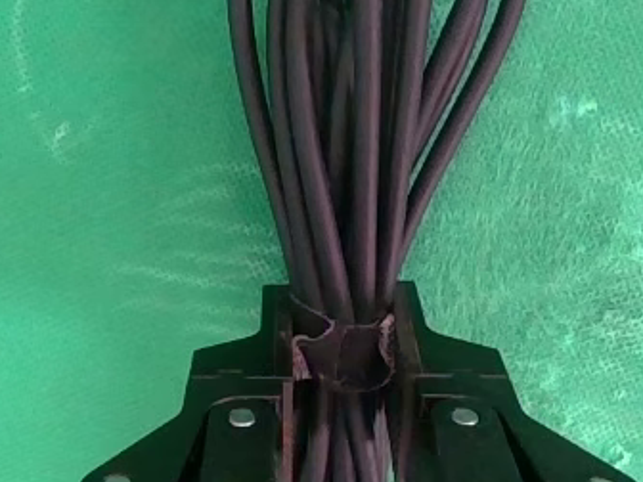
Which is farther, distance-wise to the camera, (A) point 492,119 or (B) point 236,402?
(A) point 492,119

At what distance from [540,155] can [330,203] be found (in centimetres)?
4.4

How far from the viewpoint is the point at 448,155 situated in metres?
0.150

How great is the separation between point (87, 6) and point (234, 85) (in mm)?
31

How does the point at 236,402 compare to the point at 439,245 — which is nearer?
the point at 236,402

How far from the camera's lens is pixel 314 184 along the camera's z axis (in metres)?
0.141

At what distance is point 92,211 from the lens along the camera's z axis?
0.166 metres

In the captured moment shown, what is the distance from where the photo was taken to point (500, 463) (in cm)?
10.8

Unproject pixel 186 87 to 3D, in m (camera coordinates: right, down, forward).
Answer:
(-0.026, -0.029, 0.159)

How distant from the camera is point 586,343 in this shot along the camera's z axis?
0.169 meters

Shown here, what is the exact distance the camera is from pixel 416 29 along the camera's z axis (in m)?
0.135

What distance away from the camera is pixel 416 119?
0.459 feet

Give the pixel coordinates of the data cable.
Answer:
[360,60]

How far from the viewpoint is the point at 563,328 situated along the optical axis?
16.9 centimetres

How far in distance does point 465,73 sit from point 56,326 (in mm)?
97

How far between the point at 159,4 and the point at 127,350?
2.77 inches

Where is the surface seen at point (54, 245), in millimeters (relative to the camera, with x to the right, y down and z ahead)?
(-55, 1, 169)

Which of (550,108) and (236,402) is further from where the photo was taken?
(550,108)
